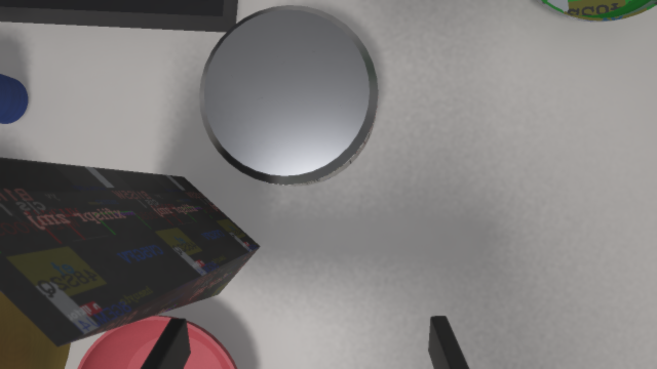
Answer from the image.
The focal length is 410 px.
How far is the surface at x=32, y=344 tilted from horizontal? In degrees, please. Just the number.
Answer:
88
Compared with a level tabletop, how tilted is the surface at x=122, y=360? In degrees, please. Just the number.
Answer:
42
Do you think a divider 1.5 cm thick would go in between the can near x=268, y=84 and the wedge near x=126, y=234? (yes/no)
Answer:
yes
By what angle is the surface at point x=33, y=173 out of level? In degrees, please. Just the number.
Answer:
90
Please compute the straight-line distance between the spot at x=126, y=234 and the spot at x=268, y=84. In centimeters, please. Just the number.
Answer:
9.4
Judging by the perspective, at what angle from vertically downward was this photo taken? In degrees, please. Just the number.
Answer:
5
